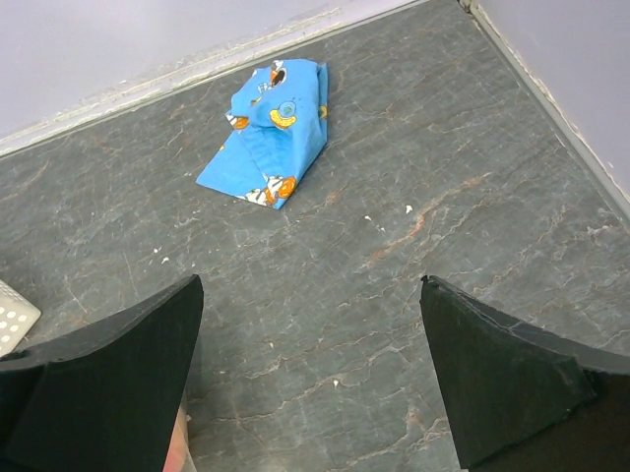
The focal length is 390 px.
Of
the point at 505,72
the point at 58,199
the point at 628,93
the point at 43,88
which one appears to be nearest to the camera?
the point at 628,93

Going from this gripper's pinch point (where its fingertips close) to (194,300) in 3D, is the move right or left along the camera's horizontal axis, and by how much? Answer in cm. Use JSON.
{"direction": "left", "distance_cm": 4.2}

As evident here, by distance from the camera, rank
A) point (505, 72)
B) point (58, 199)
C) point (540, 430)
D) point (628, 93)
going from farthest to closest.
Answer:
point (58, 199)
point (505, 72)
point (628, 93)
point (540, 430)

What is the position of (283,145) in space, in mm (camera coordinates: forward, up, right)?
(538, 129, -44)

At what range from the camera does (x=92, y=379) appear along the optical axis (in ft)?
0.249

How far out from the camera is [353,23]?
2.131ft

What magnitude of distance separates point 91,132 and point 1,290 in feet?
1.113

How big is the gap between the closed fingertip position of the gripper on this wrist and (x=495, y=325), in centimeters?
7.2

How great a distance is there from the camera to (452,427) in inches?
4.62

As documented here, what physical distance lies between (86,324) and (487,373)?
52.0 centimetres

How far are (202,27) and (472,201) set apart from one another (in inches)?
21.20

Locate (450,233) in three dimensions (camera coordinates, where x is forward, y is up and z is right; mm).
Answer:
(410, 4, 145)

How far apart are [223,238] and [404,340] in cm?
25.6

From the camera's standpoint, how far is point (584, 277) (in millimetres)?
351

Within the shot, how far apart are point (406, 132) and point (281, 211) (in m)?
0.191

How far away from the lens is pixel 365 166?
0.487 meters

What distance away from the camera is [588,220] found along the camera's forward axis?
14.80 inches

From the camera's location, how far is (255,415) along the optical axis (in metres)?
0.372

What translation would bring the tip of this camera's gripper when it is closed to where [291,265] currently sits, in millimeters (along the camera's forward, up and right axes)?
(295, -15, -25)

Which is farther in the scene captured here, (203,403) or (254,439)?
(203,403)

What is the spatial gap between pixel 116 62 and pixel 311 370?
0.639 metres

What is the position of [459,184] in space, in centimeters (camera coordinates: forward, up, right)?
(43.6, 6.0, 16.4)

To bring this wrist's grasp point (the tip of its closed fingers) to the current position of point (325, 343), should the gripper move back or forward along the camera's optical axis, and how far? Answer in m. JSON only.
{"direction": "forward", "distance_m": 0.238}

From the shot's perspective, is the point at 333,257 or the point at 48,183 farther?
the point at 48,183

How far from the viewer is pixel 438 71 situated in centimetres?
53.6

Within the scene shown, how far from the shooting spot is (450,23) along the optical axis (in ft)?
1.901

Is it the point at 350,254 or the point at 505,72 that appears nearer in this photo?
the point at 350,254
